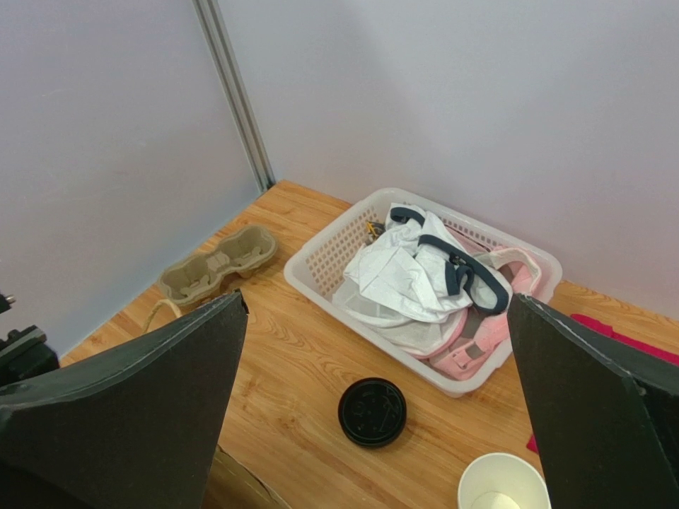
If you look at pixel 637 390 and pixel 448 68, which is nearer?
pixel 637 390

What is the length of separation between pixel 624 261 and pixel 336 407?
46.9 centimetres

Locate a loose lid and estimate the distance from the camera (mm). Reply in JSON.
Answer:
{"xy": [373, 411], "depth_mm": 609}

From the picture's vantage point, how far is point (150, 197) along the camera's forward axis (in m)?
0.89

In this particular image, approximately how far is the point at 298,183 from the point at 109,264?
0.41 meters

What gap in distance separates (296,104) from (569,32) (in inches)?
20.26

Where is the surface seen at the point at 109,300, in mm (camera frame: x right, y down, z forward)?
(-432, 86, 900)

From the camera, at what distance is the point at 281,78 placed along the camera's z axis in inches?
33.58

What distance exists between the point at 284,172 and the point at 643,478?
102.6 cm

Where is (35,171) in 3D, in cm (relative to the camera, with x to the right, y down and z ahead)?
(-46.1, -12.7, 72.9)

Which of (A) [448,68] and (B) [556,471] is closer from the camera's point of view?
(B) [556,471]

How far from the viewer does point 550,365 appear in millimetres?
109

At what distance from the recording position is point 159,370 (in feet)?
0.32

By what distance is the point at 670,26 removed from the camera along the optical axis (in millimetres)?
426

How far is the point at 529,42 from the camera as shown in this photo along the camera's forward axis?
1.726ft

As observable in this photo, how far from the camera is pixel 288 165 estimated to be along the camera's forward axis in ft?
3.37

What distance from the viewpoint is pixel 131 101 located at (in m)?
0.81

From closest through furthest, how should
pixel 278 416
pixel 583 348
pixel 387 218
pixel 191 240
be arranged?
pixel 583 348, pixel 278 416, pixel 387 218, pixel 191 240
